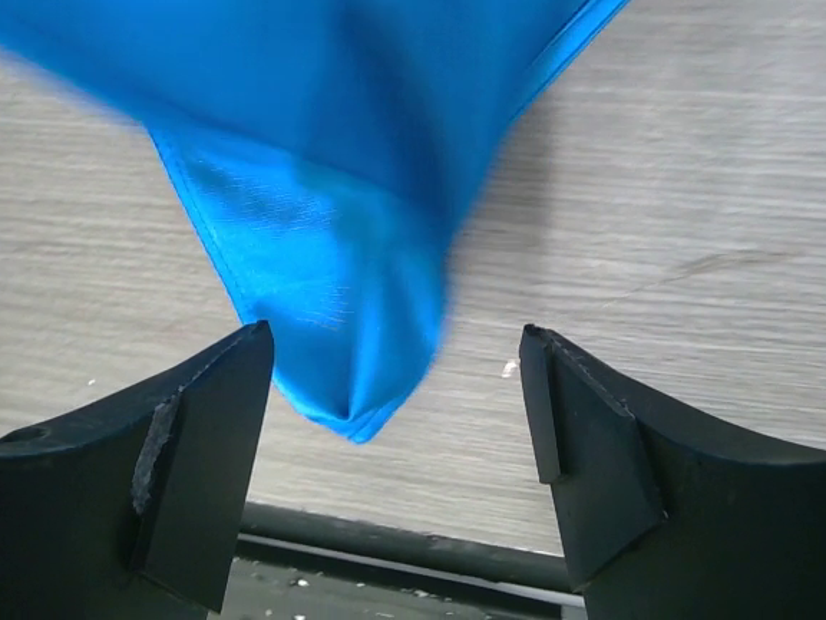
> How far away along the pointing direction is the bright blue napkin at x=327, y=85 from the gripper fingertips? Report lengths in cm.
8.5 cm
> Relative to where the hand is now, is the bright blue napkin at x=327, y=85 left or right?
left
